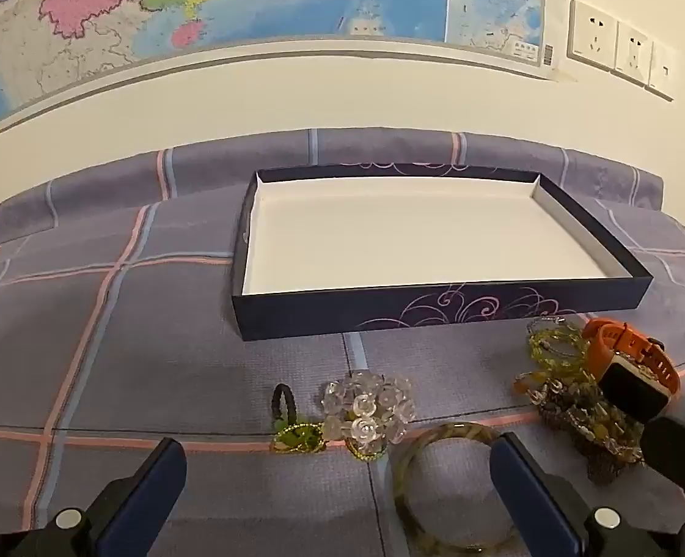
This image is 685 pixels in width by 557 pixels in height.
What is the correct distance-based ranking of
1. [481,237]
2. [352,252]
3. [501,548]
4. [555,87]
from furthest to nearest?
1. [555,87]
2. [481,237]
3. [352,252]
4. [501,548]

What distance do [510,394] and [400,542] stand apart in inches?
3.77

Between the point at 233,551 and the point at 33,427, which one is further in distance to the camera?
the point at 33,427

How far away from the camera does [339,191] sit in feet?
1.137

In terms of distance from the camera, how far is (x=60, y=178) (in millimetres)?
366

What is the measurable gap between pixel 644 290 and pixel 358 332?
226mm

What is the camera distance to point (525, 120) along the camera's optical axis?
16.66 inches

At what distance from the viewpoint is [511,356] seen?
0.195 m

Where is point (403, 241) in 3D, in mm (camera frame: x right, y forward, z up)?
(47, 286, 29)

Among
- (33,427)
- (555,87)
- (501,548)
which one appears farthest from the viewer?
(555,87)

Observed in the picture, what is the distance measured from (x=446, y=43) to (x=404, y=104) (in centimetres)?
9.5

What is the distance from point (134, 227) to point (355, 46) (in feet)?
0.971

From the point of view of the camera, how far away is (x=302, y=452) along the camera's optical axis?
0.148 metres

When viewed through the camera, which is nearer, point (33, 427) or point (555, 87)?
point (33, 427)

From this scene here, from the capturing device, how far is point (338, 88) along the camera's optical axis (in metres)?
0.386

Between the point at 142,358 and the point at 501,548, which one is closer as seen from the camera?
the point at 501,548

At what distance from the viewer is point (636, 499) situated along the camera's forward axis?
116 mm

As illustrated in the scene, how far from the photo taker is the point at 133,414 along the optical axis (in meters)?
0.159

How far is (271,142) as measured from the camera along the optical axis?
39.5 cm

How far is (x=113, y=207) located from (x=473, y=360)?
1.362ft

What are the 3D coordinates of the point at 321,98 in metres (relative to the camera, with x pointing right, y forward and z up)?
(-0.022, 0.390, 0.205)

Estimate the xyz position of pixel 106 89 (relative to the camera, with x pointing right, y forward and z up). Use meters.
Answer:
(-0.267, 0.332, 0.232)

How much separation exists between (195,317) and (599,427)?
233 millimetres
